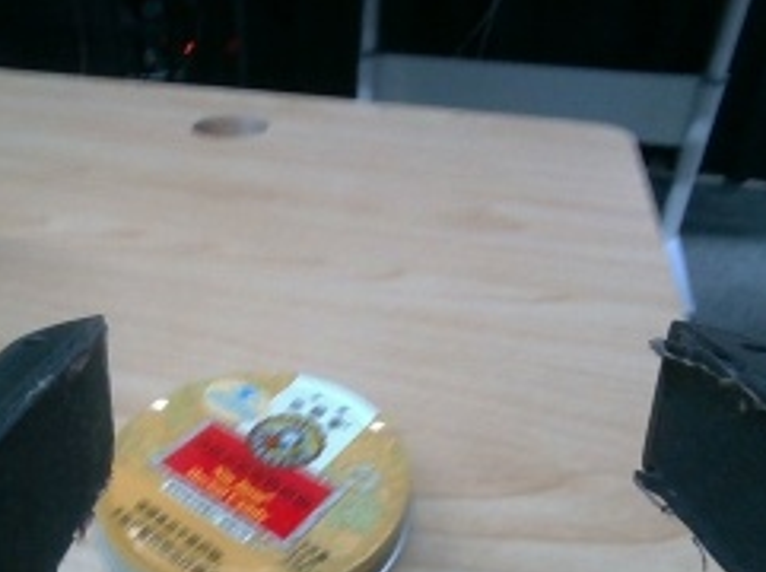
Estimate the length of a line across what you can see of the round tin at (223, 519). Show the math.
Physical span ≈ 6.4 cm
Opposite edges: (100, 519), (405, 519)
Span in the image = 405 - 100 = 305 px
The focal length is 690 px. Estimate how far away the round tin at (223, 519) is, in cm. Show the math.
Depth = focal length · physical span / span in the image = 690 · 6.4 / 305 = 14.5 cm
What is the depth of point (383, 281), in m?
0.279
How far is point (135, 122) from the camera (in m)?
0.453
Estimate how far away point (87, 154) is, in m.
0.401
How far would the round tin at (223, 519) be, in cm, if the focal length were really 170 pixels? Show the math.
Depth = focal length · physical span / span in the image = 170 · 6.4 / 305 = 3.6 cm
